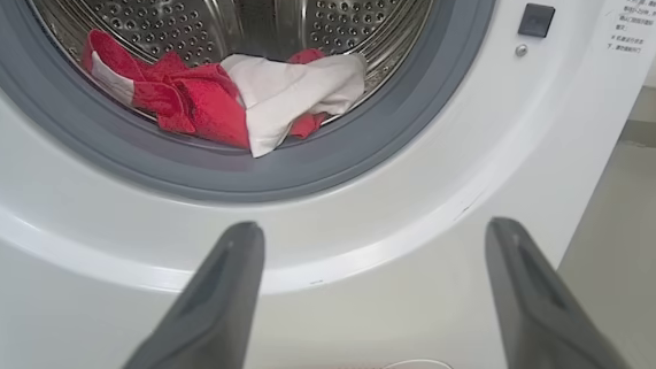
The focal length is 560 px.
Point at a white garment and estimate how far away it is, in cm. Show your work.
Location: (287, 90)
Edges: (244, 106), (365, 65)
Apparent size = √((365 - 244)² + (106 - 65)²) = 128 px
Actual size ≈ 11.5 cm
Depth = focal length · actual size / apparent size = 560 · 11.5 / 128 = 50.3 cm
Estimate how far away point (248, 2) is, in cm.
66.1
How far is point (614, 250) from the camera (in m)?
0.98
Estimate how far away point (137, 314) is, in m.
0.45
